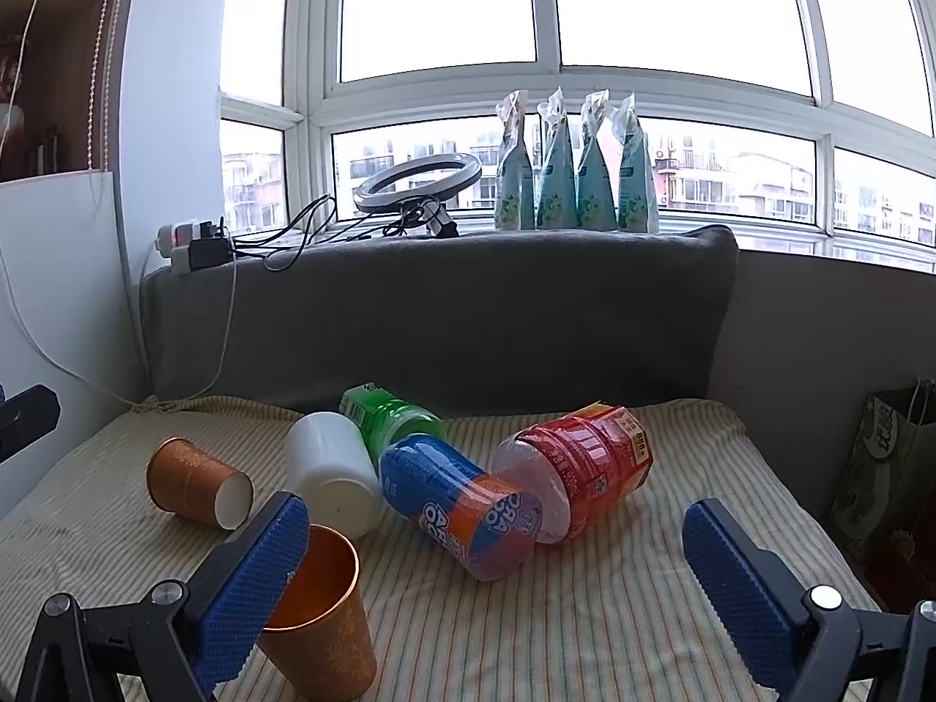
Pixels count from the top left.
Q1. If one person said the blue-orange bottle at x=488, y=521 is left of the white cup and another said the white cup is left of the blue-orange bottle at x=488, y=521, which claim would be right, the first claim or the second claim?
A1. the second claim

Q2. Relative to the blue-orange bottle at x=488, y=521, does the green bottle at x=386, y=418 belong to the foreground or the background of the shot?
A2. the background

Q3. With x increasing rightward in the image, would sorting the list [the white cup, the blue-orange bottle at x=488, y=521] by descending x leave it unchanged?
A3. no

